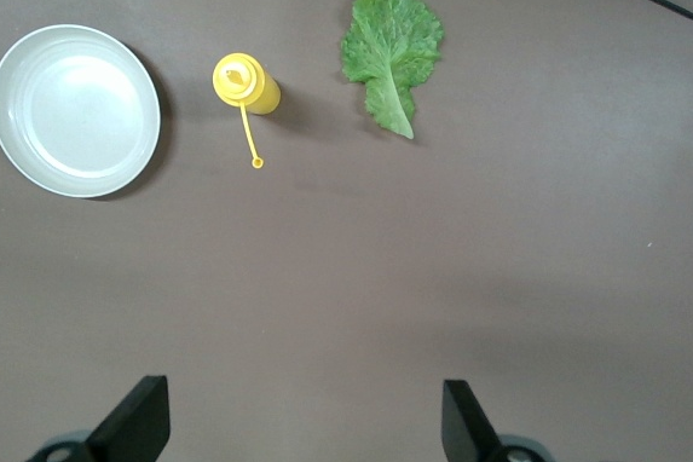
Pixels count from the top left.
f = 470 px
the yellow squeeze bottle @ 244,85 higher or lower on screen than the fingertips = higher
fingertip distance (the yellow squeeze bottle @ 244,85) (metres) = 0.321
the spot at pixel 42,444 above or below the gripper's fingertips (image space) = below
